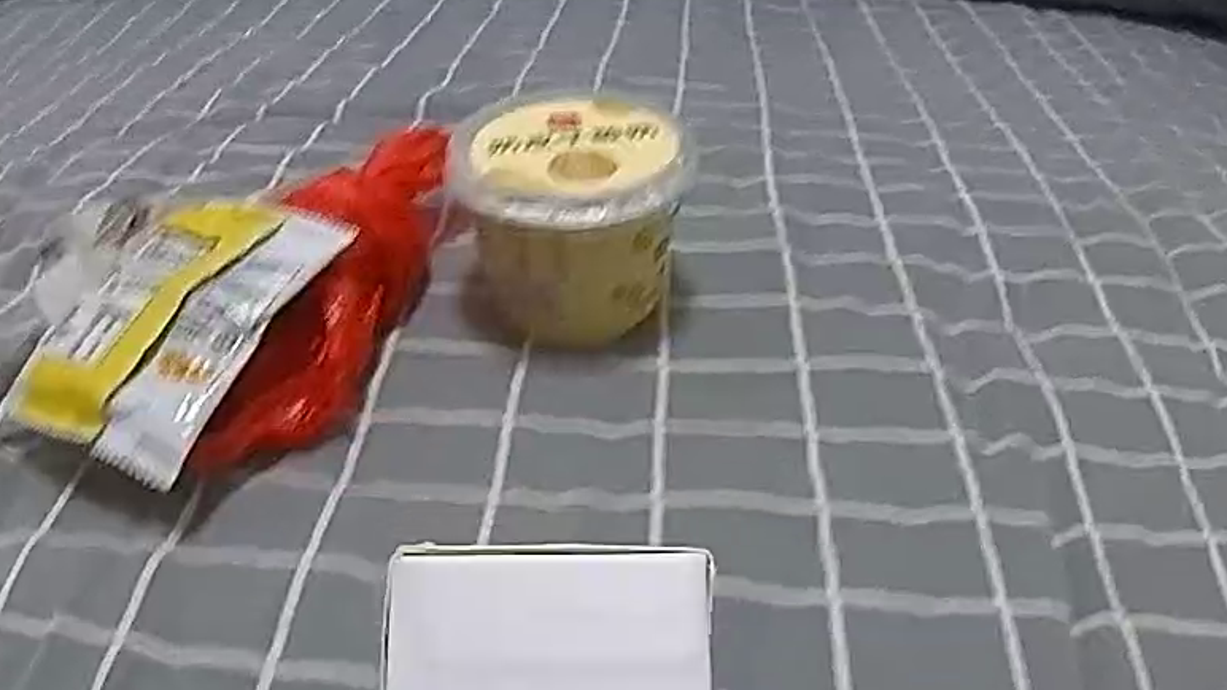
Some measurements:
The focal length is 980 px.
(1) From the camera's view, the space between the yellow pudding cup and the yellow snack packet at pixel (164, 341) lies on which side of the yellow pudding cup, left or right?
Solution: left
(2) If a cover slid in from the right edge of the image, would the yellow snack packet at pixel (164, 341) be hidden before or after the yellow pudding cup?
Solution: after
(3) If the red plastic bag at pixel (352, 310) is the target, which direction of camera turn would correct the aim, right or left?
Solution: left
